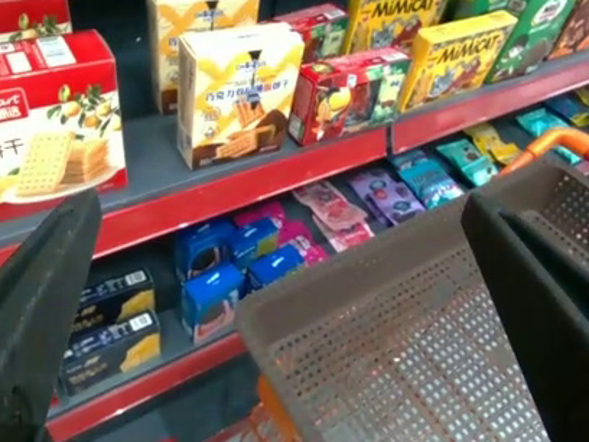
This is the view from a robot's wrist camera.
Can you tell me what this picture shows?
A gripper's dark fingers frame a gray shopping cart beside red-edged store shelves stocked with colorful boxes and bags of snacks.

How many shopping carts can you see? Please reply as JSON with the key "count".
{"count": 1}

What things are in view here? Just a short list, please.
Snack boxes, snack bags, store shelves, a shopping cart, gripper fingers

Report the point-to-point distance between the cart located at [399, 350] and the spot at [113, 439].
0.838 m

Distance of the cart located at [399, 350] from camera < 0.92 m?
Yes

